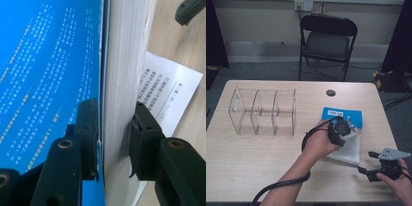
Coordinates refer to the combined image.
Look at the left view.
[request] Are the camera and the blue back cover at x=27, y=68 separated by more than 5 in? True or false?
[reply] True
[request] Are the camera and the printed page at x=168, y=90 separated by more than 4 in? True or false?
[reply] True
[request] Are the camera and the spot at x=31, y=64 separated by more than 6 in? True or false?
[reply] True
